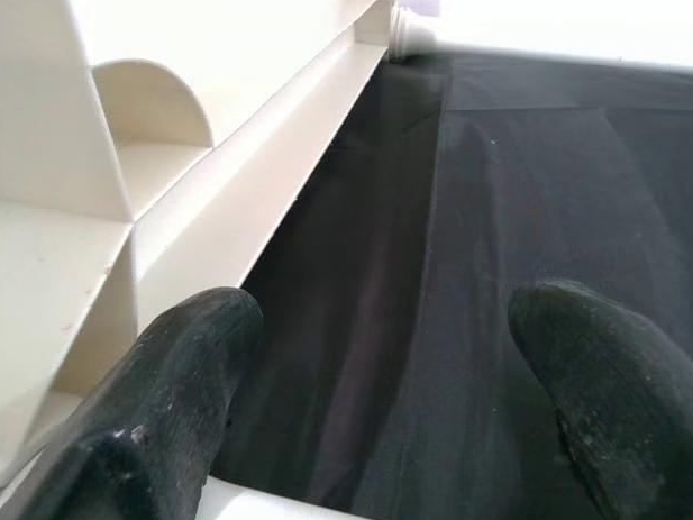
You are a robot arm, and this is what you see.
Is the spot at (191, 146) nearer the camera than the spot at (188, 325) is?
No

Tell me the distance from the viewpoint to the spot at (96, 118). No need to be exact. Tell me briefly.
Around 8 cm.

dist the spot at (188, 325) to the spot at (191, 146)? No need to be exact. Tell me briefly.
approx 5 cm

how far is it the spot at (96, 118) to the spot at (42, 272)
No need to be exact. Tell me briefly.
About 3 cm apart.

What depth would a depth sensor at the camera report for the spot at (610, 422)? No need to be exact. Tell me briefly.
The camera is 7 cm from the spot at (610, 422).

